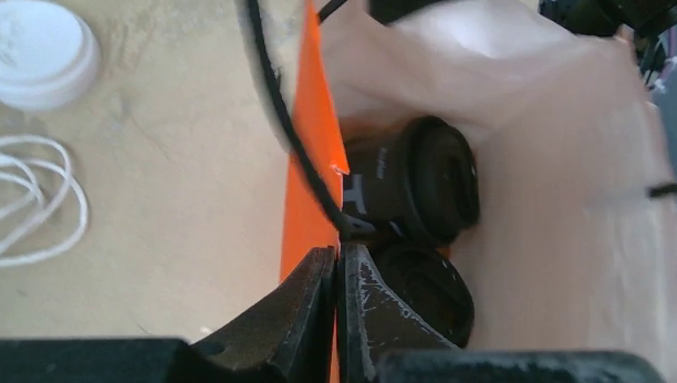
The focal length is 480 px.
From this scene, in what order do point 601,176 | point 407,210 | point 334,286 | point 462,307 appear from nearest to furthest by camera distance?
point 334,286
point 601,176
point 407,210
point 462,307

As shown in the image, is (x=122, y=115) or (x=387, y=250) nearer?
(x=387, y=250)

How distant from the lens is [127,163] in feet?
1.310

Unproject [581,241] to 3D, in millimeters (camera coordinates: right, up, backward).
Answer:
(132, -27, -251)

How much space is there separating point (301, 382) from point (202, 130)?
362mm

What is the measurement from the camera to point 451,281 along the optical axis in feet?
1.022

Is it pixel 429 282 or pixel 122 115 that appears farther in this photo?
pixel 122 115

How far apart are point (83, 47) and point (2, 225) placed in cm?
15.1

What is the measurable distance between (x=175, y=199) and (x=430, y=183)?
0.220 m

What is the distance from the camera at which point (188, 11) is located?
0.434m

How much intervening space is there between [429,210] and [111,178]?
263 millimetres

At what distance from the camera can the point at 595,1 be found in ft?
1.380

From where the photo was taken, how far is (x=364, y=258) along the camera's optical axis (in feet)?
0.409

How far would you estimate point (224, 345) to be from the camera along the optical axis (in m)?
0.077

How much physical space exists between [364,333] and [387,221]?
21.7 centimetres

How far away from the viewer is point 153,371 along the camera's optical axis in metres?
0.035

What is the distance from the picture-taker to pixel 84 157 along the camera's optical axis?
0.395m

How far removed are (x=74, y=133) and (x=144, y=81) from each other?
2.76 inches

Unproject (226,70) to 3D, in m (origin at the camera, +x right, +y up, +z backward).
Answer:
(-0.100, 0.109, -0.428)

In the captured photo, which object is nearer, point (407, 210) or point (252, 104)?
point (407, 210)

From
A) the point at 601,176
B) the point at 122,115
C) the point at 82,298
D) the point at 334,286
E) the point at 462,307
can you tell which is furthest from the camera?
the point at 122,115

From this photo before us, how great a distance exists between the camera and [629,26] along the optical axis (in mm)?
388

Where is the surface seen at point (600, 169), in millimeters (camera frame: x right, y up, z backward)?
(135, 11, -236)
